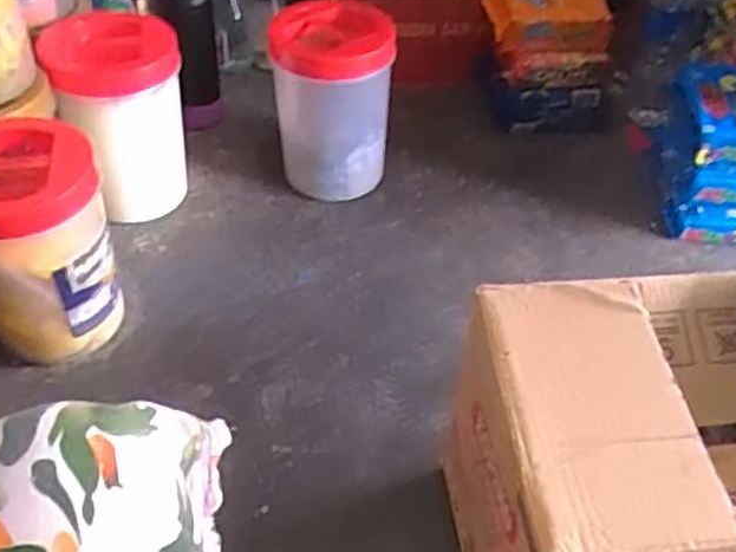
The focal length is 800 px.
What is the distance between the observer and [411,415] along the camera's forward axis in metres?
0.886

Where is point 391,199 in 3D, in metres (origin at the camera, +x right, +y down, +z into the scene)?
(0.034, -0.111, 1.159)

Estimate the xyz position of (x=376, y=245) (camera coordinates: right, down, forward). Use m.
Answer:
(0.011, -0.042, 1.100)

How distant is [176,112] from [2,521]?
2.643ft

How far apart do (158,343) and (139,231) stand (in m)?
0.204

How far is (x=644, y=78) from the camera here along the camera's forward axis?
4.015 ft

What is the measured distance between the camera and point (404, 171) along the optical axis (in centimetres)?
117.7

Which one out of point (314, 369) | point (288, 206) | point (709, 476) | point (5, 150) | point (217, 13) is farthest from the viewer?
point (217, 13)

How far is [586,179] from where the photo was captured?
1.332m

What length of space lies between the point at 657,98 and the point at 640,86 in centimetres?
3.7

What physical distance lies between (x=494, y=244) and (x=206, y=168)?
0.436 metres

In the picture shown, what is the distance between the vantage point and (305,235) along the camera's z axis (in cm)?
109.8

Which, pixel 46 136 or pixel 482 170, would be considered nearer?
pixel 46 136

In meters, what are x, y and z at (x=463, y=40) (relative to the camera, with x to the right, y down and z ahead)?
(0.150, -0.369, 1.254)

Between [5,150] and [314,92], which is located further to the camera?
[314,92]

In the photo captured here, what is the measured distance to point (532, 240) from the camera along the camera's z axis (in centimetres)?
107.9

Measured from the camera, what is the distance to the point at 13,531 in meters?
0.287

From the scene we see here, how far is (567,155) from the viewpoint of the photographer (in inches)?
51.36

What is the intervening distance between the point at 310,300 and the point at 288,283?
0.038 meters

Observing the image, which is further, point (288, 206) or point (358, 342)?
point (288, 206)

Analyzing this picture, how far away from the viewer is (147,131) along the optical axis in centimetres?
104.4

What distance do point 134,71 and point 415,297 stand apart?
17.50 inches

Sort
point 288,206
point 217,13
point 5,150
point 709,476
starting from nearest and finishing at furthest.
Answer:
point 709,476 → point 5,150 → point 288,206 → point 217,13
